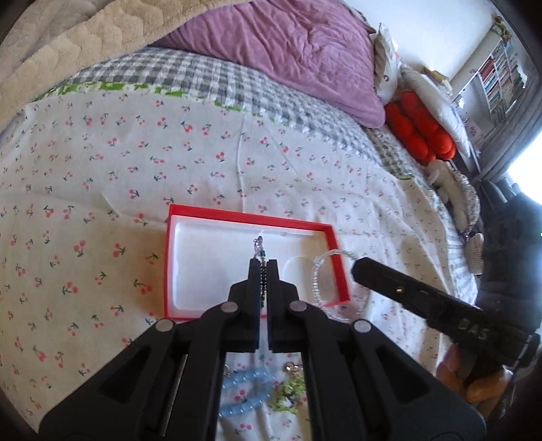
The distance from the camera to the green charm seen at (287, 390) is 16 cm.
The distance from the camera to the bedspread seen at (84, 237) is 15 cm.
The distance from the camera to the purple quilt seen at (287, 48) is 43 cm.
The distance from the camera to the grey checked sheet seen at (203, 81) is 29 cm.
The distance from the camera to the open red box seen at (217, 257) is 18 cm.
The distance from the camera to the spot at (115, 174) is 18 cm.
